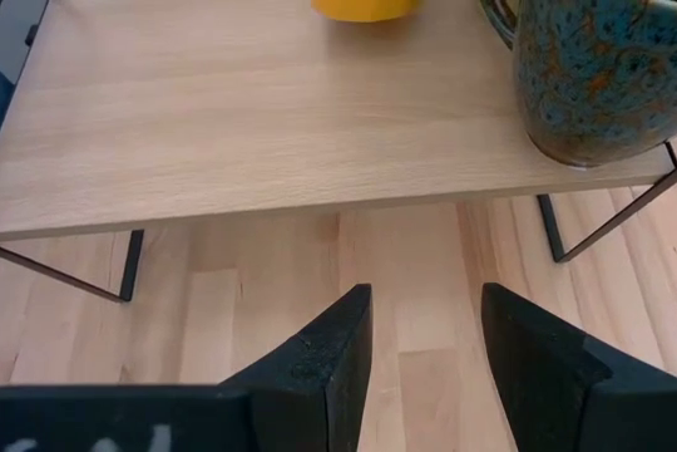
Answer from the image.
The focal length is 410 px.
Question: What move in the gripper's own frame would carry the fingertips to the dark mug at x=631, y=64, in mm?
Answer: right 74, up 60 and forward 59

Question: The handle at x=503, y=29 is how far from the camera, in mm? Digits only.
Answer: 261

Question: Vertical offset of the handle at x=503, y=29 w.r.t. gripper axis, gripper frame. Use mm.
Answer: up 84

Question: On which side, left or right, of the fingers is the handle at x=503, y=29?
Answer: right

